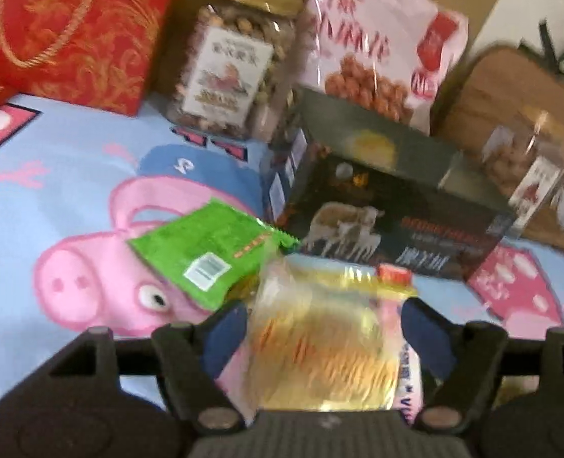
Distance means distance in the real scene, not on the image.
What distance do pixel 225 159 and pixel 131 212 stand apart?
4.54 inches

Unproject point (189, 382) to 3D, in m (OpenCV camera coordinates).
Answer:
(-0.020, 0.033, 0.075)

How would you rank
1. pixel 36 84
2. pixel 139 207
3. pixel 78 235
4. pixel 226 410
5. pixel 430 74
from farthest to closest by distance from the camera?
pixel 430 74 → pixel 36 84 → pixel 139 207 → pixel 78 235 → pixel 226 410

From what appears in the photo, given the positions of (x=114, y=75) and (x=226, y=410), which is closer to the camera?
(x=226, y=410)

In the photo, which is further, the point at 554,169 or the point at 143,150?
the point at 554,169

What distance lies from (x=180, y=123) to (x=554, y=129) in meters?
0.422

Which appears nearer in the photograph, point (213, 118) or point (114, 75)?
point (114, 75)

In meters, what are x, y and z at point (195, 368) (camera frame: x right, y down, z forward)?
(-0.020, 0.031, 0.078)

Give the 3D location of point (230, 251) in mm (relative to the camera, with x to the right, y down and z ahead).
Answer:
(-30, 13, 215)

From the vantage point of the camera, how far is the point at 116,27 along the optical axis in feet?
0.866

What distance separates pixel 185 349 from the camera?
8.6 centimetres

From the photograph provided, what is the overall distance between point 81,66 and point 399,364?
0.338 m

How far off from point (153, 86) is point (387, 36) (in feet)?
0.854

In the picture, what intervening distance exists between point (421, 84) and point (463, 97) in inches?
5.17

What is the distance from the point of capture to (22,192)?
0.665ft

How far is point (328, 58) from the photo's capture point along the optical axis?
349mm

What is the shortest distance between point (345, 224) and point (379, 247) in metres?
0.037

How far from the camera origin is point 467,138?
495 millimetres

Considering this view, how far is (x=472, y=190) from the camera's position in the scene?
0.893 feet

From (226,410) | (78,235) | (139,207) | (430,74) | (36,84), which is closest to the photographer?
(226,410)

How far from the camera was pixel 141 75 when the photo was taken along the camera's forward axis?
301 mm

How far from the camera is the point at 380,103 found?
1.189ft

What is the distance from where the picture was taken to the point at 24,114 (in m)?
0.258
